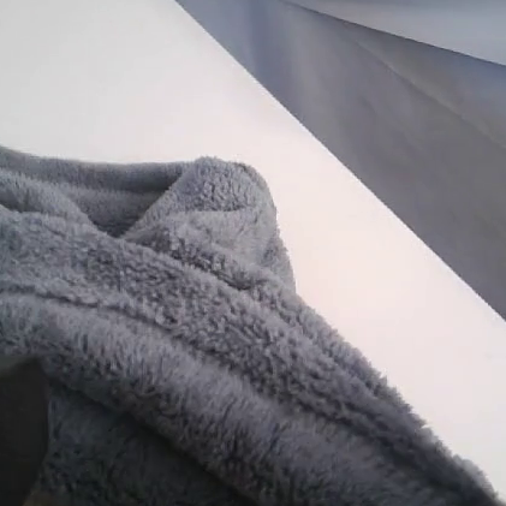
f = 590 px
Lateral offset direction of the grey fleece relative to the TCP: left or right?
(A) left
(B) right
(A) left

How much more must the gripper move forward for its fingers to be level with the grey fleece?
0.9 centimeters.

